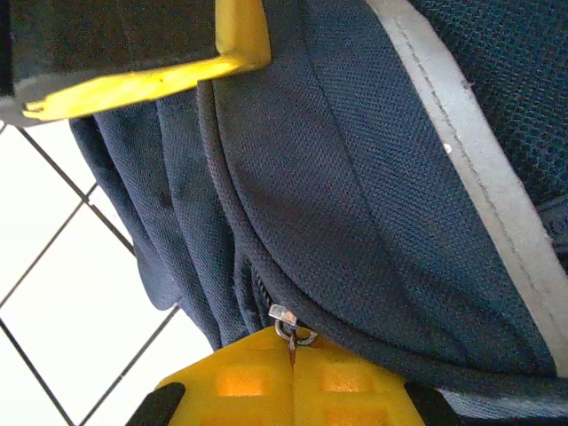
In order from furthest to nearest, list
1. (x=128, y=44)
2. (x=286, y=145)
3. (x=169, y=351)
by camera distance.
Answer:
1. (x=169, y=351)
2. (x=286, y=145)
3. (x=128, y=44)

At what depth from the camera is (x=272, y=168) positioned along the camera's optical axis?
0.085m

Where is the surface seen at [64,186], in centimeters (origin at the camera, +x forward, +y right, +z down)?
(23.7, -15.0, -2.0)

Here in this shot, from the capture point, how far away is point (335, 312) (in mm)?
73

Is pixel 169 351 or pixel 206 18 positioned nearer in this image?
pixel 206 18

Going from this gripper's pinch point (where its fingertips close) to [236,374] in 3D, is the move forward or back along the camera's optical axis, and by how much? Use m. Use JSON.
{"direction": "back", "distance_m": 0.022}

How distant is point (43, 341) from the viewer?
0.221 metres

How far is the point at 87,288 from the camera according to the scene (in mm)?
219

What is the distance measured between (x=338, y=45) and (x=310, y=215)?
4.4cm

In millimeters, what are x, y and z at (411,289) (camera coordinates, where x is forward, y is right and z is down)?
(74, 27, 15)

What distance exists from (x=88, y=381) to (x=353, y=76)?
22.6 cm

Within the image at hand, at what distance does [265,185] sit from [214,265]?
1.33 inches

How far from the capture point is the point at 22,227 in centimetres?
24.1

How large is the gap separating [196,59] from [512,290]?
7.8 cm

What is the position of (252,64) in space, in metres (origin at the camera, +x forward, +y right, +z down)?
(0.087, -0.008, -0.038)

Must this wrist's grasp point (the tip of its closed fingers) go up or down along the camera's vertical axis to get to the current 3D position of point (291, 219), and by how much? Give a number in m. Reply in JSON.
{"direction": "up", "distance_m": 0.034}

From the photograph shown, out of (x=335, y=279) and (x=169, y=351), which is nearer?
(x=335, y=279)

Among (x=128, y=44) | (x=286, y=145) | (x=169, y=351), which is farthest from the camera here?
(x=169, y=351)

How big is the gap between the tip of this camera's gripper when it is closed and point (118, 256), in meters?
0.163

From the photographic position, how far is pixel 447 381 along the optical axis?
0.216 feet

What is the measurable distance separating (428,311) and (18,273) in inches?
10.49

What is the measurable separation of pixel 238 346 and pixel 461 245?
0.171ft

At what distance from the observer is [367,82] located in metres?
0.081

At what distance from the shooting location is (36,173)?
9.66 inches

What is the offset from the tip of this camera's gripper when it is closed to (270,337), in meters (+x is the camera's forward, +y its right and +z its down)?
(-0.011, -0.005, -0.006)

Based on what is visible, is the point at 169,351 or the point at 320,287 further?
the point at 169,351

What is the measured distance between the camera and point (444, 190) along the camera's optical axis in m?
0.072
